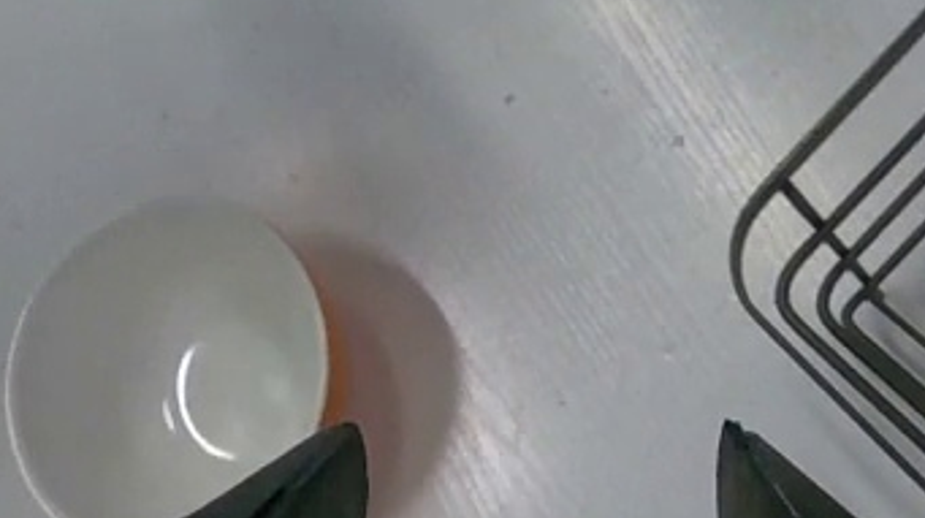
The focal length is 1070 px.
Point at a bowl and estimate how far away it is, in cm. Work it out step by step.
Location: (169, 351)
Edge pixels: (15, 455), (305, 269)
Apparent size = sqrt((305 - 15)^2 + (455 - 269)^2) = 345 px
Real size: about 12.1 cm
Distance from the camera = focal length * real size / apparent size = 1070 * 12.1 / 345 = 37.5 cm
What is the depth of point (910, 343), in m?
0.331
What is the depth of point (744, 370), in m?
0.344
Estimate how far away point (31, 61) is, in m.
0.440
